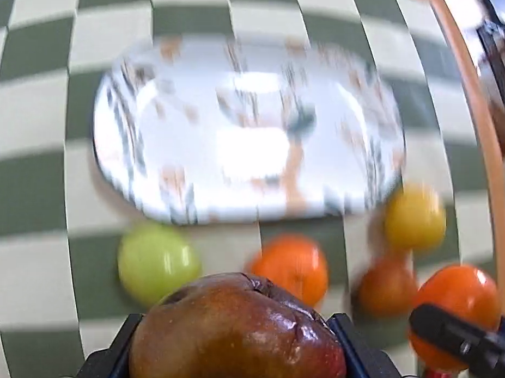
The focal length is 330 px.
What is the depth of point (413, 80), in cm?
33.0
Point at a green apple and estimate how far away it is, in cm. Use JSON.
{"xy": [156, 259], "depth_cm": 22.2}
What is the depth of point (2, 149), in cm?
24.5
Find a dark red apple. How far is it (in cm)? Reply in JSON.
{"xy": [238, 372], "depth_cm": 7.4}
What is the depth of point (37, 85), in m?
0.254
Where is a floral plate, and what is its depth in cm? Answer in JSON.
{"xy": [211, 129], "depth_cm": 27.3}
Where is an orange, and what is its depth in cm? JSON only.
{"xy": [292, 262], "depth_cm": 24.1}
